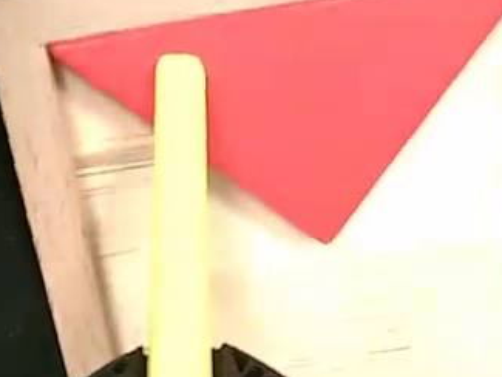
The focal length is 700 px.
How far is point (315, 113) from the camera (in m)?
0.15
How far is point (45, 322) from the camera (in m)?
0.16
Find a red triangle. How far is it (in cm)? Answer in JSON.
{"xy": [317, 88], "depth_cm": 14.4}
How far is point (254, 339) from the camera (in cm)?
16.6
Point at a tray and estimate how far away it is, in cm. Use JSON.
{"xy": [31, 180], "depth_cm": 14.2}
